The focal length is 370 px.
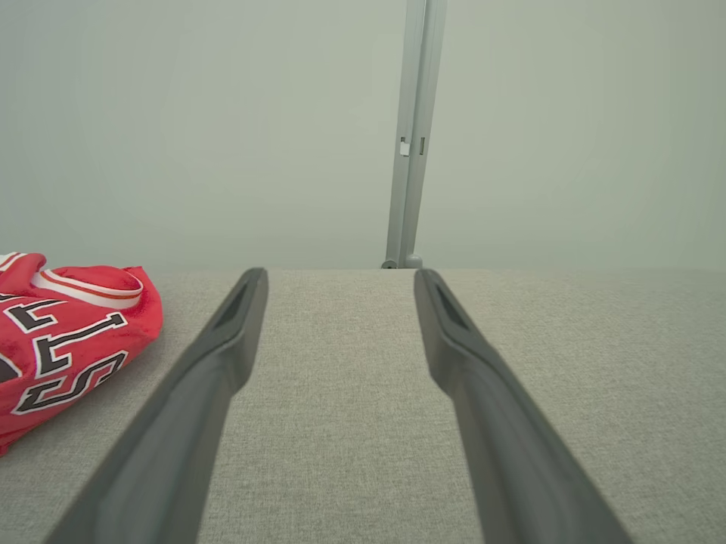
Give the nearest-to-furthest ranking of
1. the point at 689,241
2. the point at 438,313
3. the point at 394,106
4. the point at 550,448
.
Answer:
the point at 550,448 < the point at 438,313 < the point at 394,106 < the point at 689,241

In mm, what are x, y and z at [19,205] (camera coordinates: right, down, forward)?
(-684, -133, 659)

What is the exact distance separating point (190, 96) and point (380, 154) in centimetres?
37.4

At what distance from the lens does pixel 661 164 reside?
844 mm

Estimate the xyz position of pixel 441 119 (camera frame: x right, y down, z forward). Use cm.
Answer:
(15.5, -30.2, 73.8)

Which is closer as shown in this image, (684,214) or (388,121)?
(388,121)

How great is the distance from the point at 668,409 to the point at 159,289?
50.0 centimetres

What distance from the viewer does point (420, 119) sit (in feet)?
2.395

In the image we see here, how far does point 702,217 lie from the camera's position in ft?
3.020

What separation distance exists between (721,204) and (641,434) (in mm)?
945

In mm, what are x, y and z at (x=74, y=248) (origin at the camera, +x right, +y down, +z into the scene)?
(-604, -49, 715)

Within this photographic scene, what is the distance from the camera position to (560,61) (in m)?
0.718

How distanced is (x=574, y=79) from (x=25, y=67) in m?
1.016

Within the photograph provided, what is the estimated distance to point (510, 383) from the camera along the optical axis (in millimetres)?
75

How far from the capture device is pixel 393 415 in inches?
10.89

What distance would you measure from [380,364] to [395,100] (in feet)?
1.835

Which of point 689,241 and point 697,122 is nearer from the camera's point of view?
point 697,122

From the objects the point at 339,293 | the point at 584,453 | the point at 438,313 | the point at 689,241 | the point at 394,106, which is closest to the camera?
the point at 438,313

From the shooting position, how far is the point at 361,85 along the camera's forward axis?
0.681 meters

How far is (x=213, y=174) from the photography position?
2.306ft

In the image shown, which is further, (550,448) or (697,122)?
(697,122)

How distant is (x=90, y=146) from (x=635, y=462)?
34.30 inches

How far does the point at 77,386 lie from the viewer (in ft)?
0.757
